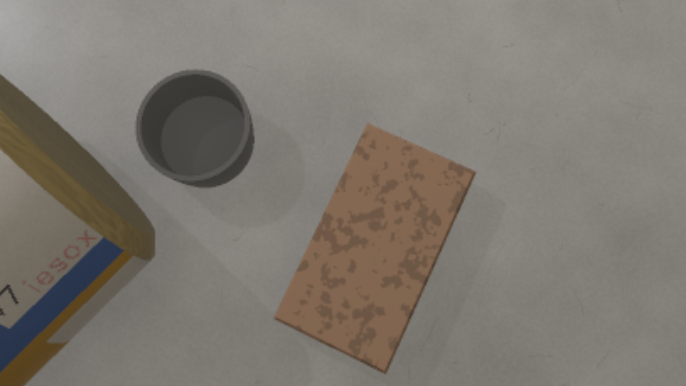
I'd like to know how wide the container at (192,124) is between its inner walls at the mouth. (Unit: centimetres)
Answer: 2.9
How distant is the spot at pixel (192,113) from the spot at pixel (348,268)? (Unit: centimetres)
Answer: 6.8
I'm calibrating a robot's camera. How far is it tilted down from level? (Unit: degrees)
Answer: 80
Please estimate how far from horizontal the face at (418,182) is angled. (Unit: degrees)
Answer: 0
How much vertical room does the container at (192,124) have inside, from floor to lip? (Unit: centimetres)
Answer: 1.7
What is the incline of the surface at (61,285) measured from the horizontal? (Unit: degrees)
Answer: 62
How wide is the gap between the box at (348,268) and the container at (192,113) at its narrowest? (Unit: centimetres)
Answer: 2.7
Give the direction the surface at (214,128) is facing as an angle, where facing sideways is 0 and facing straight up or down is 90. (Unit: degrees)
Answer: 90
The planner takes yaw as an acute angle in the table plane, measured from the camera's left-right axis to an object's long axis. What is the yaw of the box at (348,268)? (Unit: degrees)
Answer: 65
